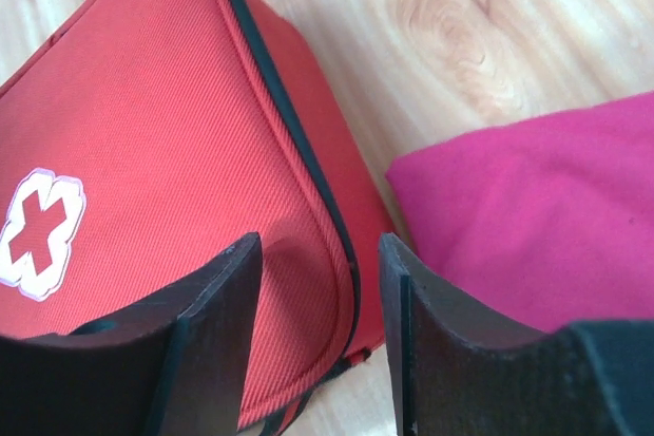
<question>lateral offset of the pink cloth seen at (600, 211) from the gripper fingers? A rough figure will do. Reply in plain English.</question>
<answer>4 inches right, approximately.</answer>
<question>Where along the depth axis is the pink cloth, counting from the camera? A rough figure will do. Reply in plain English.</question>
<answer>7 inches, roughly.</answer>
